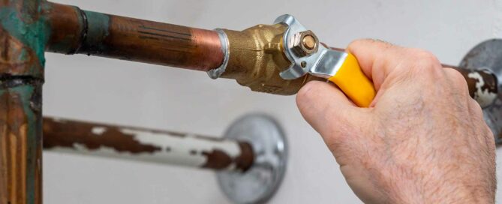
Prompt: Which has more distance from the camera: the yellow tool handle at [354, 82] or the corroded copper pipe at [145, 145]?
Response: corroded copper pipe

Prompt: For my depth test, please say which of the point at [124, 144] and the brass fitting at [261, 60] is the farther object.
Response: point at [124, 144]

Prompt: What distance separates the corroded copper pipe at [145, 145] from the yellow tool handle at [354, 82], in cm? Just the number.
Response: 25.7

Prompt: Find the real distance, not the image one, between the point at [124, 144] and the brass fitting at [261, 60]. (in cm) Just the number.
Response: 23.8

